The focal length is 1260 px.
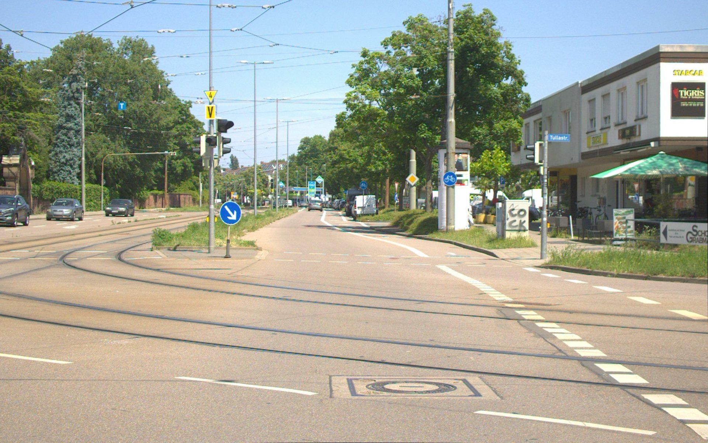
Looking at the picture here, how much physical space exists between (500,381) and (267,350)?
2.79 metres

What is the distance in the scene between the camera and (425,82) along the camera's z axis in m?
59.8

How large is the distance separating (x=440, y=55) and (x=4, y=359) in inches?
2005

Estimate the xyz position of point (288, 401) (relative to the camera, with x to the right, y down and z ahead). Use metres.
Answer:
(-0.46, 1.31, 9.09)

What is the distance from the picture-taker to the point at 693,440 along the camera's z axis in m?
7.79

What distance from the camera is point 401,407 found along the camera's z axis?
345 inches

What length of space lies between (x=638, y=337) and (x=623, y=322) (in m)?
2.01

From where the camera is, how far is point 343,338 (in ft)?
44.6

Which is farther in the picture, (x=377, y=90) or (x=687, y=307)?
(x=377, y=90)

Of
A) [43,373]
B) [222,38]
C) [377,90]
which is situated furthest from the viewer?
[377,90]

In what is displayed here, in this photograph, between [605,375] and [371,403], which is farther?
[605,375]

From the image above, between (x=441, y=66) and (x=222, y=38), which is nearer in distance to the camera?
(x=222, y=38)

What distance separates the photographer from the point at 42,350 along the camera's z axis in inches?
471

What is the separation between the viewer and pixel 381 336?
13.8 m

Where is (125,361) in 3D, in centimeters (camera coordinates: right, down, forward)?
(-200, 126, 1115)

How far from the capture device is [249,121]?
113ft

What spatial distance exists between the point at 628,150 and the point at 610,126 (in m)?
4.45

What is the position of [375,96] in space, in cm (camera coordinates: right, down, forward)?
(122, -628, 6606)

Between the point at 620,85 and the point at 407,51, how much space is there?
49.1ft

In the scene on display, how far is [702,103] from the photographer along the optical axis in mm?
45108

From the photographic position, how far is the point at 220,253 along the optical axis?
108 ft

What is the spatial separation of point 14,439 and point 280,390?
261cm

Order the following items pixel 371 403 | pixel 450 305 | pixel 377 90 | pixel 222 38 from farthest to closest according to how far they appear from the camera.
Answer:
pixel 377 90, pixel 222 38, pixel 450 305, pixel 371 403
